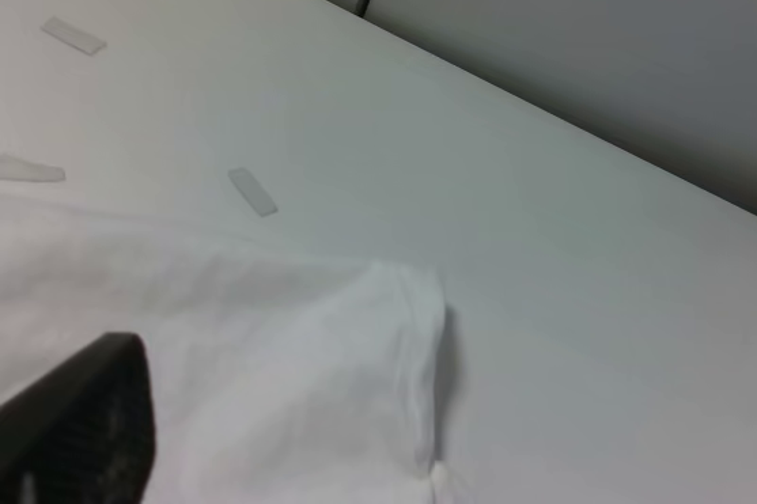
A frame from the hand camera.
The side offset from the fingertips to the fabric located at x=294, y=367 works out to 68 mm to the left.
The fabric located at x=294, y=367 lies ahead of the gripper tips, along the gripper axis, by 220 mm.
